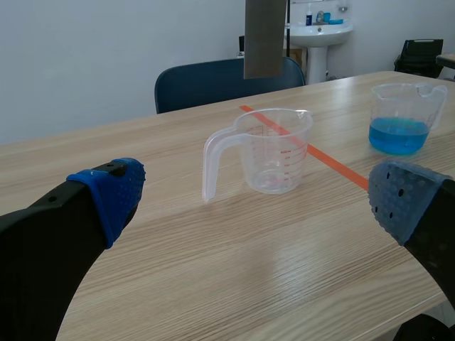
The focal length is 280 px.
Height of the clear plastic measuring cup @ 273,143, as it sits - 9 cm.
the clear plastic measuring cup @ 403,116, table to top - 8 cm.
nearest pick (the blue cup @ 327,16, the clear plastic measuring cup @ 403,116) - The clear plastic measuring cup.
